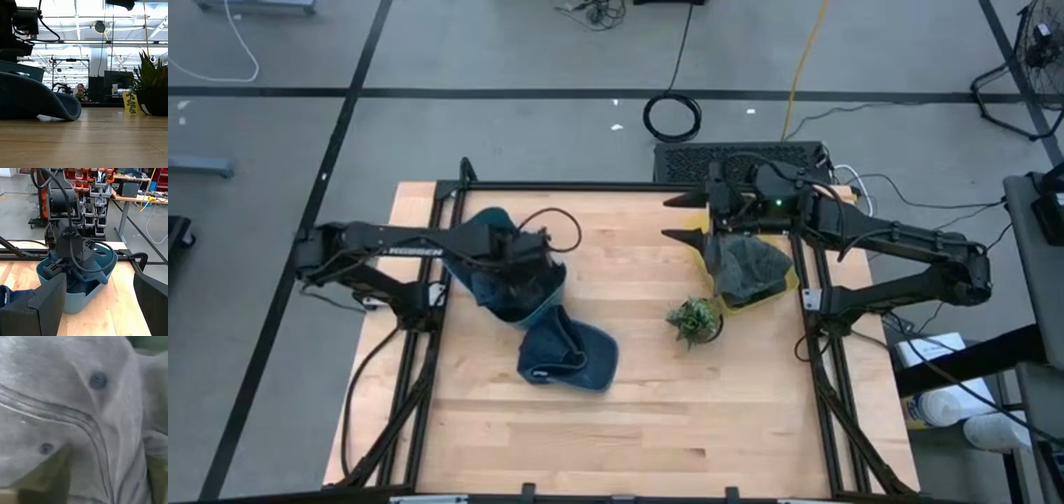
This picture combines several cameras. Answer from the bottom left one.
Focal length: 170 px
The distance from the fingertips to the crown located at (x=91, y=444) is 2.2cm.
